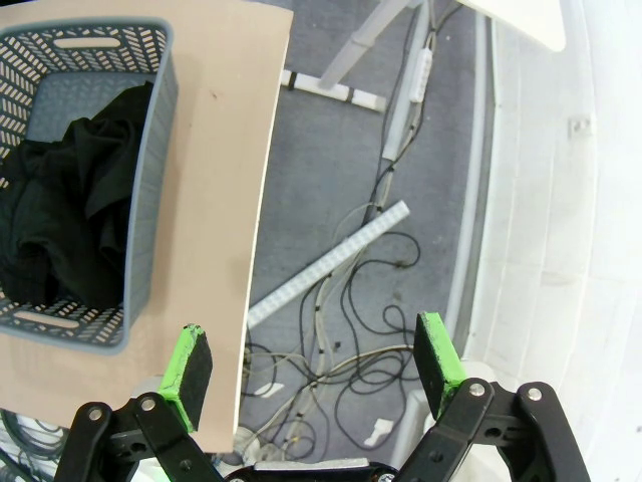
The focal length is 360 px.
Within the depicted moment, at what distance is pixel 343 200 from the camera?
54.04 inches

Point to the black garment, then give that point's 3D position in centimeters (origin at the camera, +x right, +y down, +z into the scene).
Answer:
(69, 211), at (-23.8, -3.7, 28.7)

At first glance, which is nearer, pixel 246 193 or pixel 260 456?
pixel 246 193

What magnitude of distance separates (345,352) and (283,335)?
0.856 ft

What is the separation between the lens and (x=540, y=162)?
1.16m

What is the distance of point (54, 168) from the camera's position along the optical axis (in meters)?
0.29

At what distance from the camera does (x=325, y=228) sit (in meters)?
1.37

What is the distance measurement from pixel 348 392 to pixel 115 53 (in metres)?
1.41

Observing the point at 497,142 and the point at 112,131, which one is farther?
the point at 497,142

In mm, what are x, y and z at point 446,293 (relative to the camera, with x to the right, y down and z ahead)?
(537, 186, 1502)

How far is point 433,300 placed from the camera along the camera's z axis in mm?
1489

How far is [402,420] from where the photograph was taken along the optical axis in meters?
1.50

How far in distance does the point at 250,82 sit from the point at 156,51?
123 millimetres

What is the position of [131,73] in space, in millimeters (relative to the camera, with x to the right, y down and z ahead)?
(-228, -212, 363)

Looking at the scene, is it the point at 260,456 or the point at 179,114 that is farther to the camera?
the point at 260,456

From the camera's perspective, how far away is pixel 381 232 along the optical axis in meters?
1.38

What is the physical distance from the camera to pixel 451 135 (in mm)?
1453

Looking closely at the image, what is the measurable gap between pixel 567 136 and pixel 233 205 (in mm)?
1188
